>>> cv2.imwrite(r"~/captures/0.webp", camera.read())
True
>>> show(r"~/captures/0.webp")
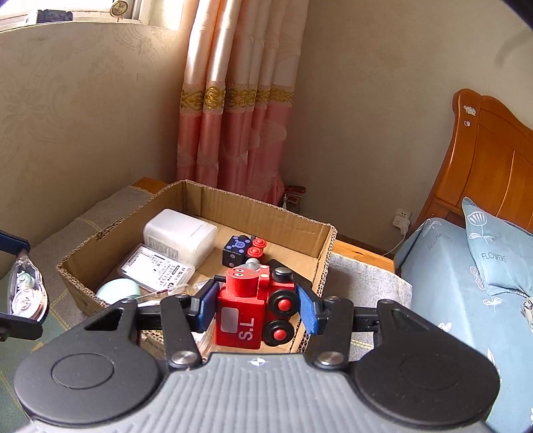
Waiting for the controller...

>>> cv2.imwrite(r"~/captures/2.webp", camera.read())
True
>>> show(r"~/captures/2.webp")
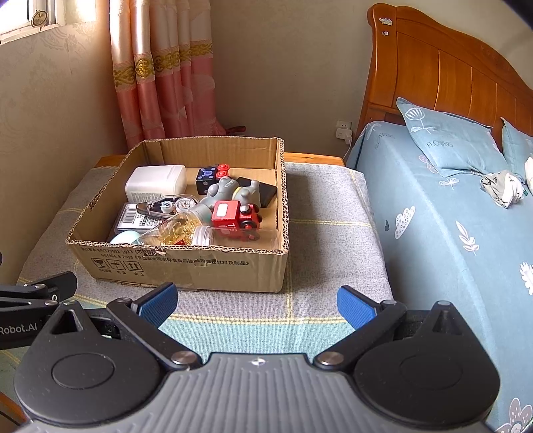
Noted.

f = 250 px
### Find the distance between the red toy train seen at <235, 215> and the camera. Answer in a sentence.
From the viewpoint of this photo, the red toy train seen at <235, 215> is 27.2 centimetres away.

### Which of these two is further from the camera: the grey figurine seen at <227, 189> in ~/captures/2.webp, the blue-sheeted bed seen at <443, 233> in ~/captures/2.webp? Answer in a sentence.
As for the grey figurine seen at <227, 189> in ~/captures/2.webp and the blue-sheeted bed seen at <443, 233> in ~/captures/2.webp, the farther away is the blue-sheeted bed.

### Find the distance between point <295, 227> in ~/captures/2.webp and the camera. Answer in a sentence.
The image puts point <295, 227> in ~/captures/2.webp at a depth of 35.4 centimetres.

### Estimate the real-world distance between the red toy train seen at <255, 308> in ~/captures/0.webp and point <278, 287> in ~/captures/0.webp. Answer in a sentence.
Between the red toy train seen at <255, 308> in ~/captures/0.webp and point <278, 287> in ~/captures/0.webp, the distance is 1.7 centimetres.

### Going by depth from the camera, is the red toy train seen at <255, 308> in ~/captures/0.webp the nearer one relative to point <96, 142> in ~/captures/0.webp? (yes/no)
Yes.

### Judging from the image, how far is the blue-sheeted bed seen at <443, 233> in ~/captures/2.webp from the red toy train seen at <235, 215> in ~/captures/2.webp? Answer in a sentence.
The Euclidean distance from the blue-sheeted bed seen at <443, 233> in ~/captures/2.webp to the red toy train seen at <235, 215> in ~/captures/2.webp measures 56.0 centimetres.

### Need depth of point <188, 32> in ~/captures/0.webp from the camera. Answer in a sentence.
Measured from the camera, point <188, 32> in ~/captures/0.webp is 46.9 centimetres away.

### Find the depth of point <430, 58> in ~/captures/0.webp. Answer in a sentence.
The distance from the camera to point <430, 58> in ~/captures/0.webp is 70.2 centimetres.

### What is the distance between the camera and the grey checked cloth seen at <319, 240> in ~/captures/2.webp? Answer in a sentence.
The camera sees the grey checked cloth seen at <319, 240> in ~/captures/2.webp at a depth of 34.0 centimetres.

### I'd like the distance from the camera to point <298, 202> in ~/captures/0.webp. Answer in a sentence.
The depth of point <298, 202> in ~/captures/0.webp is 121.2 centimetres.

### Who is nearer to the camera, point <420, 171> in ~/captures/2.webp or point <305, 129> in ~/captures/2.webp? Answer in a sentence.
Of point <420, 171> in ~/captures/2.webp and point <305, 129> in ~/captures/2.webp, nearest the camera position is point <420, 171> in ~/captures/2.webp.

